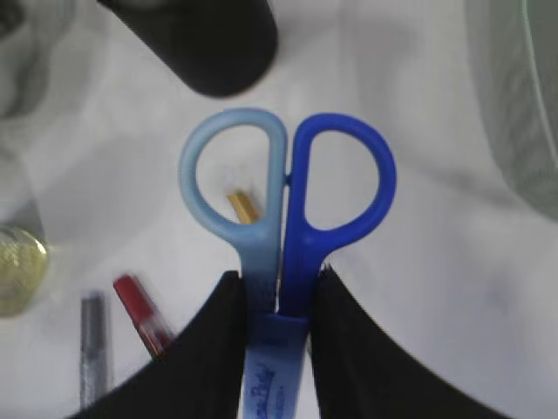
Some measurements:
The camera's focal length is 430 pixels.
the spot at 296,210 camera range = 10.9 cm
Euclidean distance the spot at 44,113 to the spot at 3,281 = 13.0 cm
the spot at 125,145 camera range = 31.3 cm
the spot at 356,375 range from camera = 7.1 cm
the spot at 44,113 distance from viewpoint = 33.3 cm
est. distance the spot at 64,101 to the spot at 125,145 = 6.5 cm
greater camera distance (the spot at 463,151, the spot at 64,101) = the spot at 64,101
